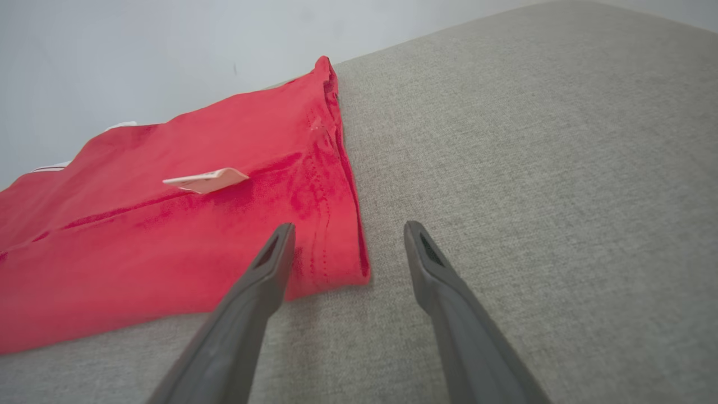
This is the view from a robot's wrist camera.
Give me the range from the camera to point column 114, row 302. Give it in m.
0.130 meters

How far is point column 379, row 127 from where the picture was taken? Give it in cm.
17.9 centimeters

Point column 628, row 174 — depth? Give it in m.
0.116 meters

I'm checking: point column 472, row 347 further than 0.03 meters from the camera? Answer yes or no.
yes

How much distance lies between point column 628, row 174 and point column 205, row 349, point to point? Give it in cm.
17.0 centimeters

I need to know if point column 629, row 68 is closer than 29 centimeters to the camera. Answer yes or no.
yes

